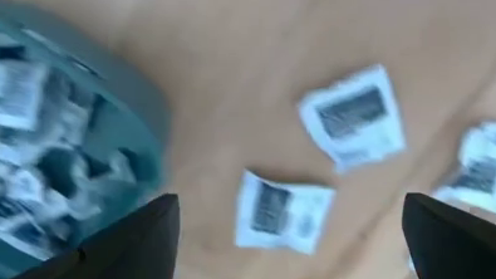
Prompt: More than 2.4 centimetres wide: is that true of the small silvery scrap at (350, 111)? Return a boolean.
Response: true

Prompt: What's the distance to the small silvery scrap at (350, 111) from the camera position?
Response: approx. 22.9 centimetres

